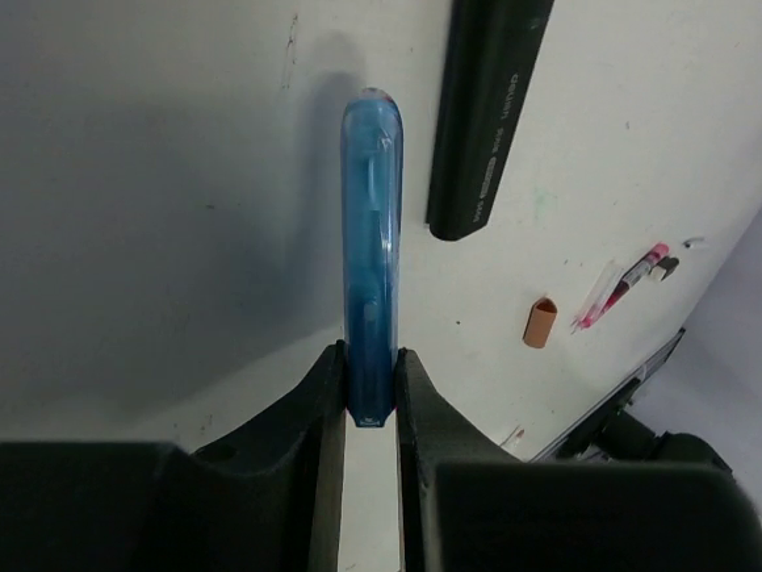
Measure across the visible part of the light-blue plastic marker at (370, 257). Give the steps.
True size ≈ 1.2 cm
Edge pixels: (344, 257), (397, 257)
Size in pixels = 397 - 344 = 53 px
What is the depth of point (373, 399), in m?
0.130
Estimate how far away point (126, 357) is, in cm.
11.5
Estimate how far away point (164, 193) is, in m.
0.100
